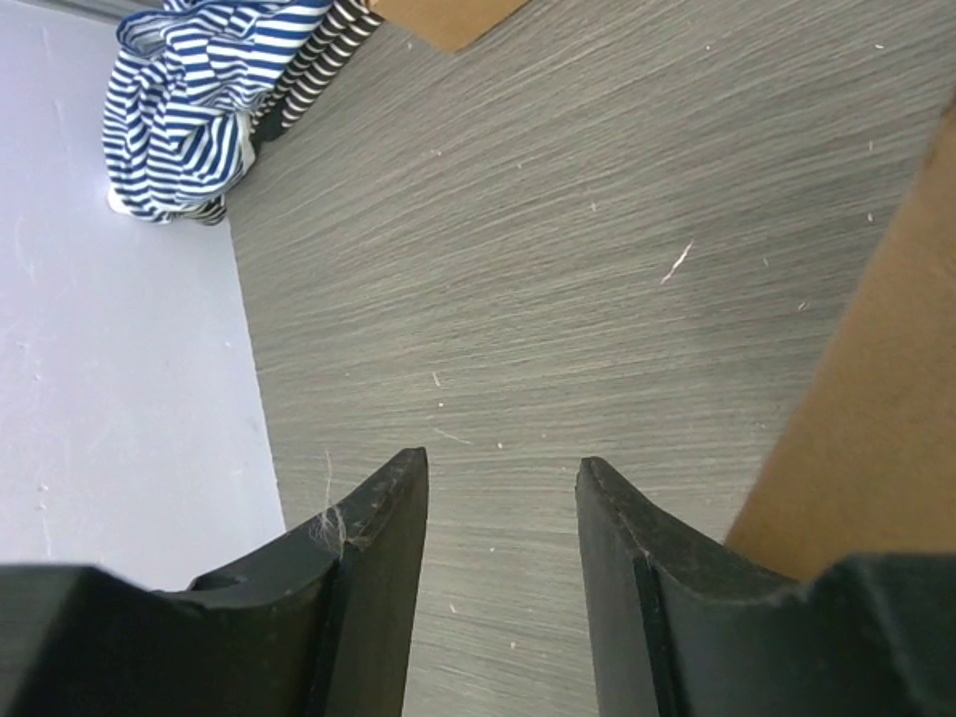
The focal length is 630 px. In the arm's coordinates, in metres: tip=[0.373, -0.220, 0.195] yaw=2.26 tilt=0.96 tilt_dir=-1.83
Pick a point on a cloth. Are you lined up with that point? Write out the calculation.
Cloth: pixel (196, 68)
Where the gripper would land, going straight down: (748, 380)
Error right in the image ≈ -0.339 m
Error up in the image ≈ 0.180 m
Image right, in the arm's axes = (cos(yaw), sin(yaw)) = (cos(2.26), sin(2.26)) = (-0.636, 0.772)
Image up, in the arm's axes = (-sin(yaw), cos(yaw)) = (-0.772, -0.636)
Move = error right × image right + error up × image up = -0.339 × (-0.636, 0.772) + 0.180 × (-0.772, -0.636) = (0.077, -0.376) m
Target = tip + move = (0.373, -0.220) + (0.077, -0.376) = (0.450, -0.596) m
Distance to move = √(0.077² + (-0.376)²) = 0.384 m
Lined up (within 0.02 m)? 0.384 ≥ 0.02, so no
